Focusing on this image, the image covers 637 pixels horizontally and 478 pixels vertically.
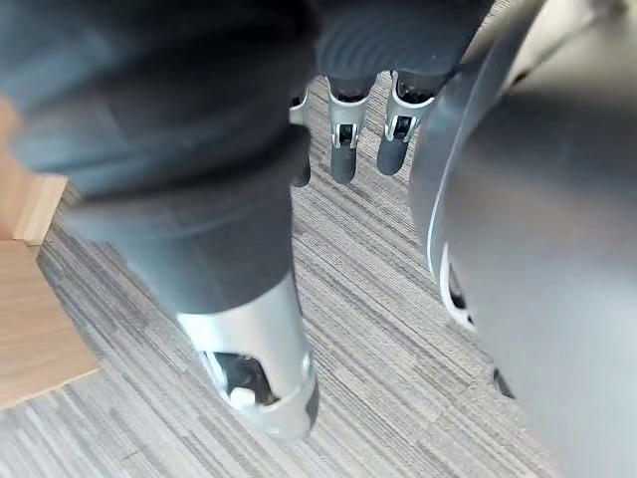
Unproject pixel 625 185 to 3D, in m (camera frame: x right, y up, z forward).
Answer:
(0.040, 0.008, 0.037)

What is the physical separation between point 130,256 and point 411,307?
1.773 feet

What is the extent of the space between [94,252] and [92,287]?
0.330 ft

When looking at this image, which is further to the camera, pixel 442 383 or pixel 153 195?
pixel 442 383

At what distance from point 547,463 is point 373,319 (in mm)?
348

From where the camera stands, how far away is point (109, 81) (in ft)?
0.116

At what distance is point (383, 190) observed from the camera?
0.545 meters

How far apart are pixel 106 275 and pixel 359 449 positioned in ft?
2.525

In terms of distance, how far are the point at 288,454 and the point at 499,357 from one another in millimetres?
719

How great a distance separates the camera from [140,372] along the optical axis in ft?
2.627

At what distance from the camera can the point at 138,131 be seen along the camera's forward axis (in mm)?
37

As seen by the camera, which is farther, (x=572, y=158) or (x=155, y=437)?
(x=155, y=437)

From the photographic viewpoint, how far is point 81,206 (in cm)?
4.5

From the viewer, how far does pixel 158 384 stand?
0.779 m

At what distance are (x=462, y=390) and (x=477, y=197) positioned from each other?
55.6cm

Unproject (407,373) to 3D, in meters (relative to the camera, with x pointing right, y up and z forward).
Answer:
(0.177, -0.223, 0.544)

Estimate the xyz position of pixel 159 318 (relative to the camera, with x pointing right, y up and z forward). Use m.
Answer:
(-0.380, -0.172, 0.767)

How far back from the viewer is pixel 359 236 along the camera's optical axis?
56.5 centimetres

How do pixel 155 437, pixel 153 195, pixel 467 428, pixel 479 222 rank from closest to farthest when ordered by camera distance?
pixel 153 195 < pixel 479 222 < pixel 467 428 < pixel 155 437

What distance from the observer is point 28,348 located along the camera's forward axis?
67.8 centimetres

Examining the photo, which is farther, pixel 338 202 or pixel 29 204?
pixel 29 204

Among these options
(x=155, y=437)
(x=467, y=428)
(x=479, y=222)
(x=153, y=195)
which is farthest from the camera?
(x=155, y=437)

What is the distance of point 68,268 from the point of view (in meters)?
0.896
